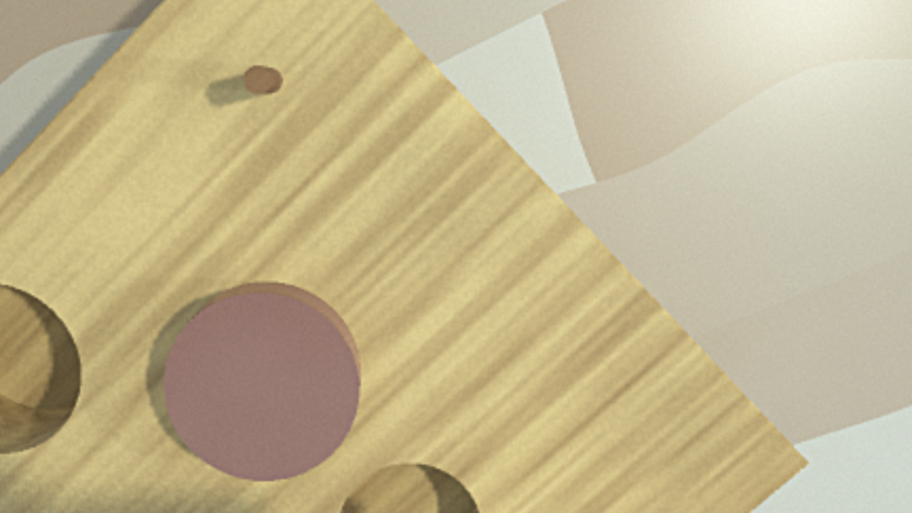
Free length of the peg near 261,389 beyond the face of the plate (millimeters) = 9
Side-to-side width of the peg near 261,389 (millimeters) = 31
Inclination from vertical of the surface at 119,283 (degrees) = 90
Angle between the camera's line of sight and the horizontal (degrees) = 79
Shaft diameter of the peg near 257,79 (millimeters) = 4
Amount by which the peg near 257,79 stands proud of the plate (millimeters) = 15
